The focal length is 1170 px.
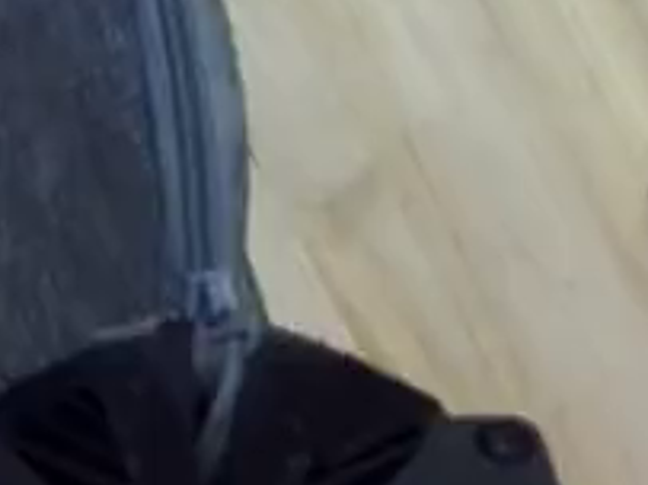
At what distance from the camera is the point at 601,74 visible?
1.657ft

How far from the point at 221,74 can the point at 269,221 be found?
19.9 centimetres

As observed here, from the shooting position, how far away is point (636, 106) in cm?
51.1

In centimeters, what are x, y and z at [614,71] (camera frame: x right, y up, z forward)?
(12.1, 7.2, 51.0)

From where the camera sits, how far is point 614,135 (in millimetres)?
498

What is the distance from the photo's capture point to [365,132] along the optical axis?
0.432m

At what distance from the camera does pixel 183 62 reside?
0.202m

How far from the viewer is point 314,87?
1.401 ft

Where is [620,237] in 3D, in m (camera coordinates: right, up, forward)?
(0.117, 0.002, 0.482)

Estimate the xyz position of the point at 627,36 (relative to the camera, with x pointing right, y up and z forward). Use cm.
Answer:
(12.9, 8.9, 52.1)

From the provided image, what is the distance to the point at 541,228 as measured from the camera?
46.1cm

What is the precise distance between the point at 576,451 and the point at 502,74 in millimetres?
150

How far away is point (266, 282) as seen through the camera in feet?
1.279

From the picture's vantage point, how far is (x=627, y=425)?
45.1 centimetres
